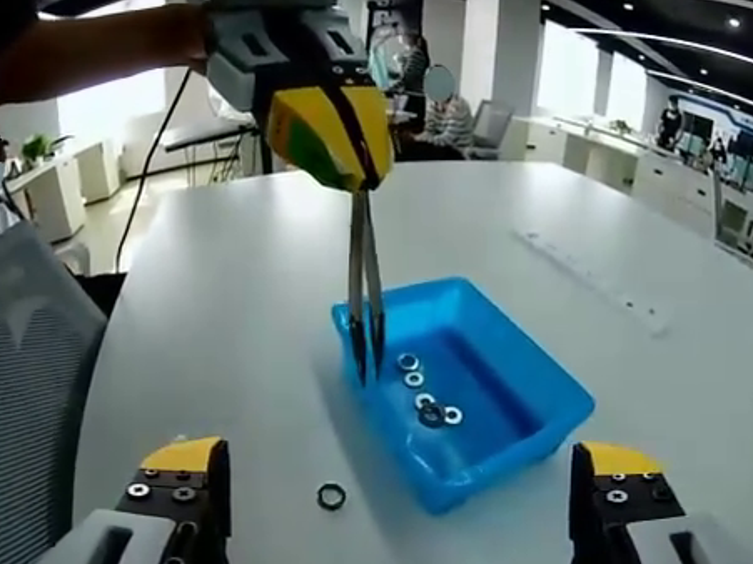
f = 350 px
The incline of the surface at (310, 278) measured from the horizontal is 0 deg.
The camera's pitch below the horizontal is 32 deg.
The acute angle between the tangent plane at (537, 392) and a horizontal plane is 81 deg.
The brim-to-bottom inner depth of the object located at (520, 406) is 5 cm.
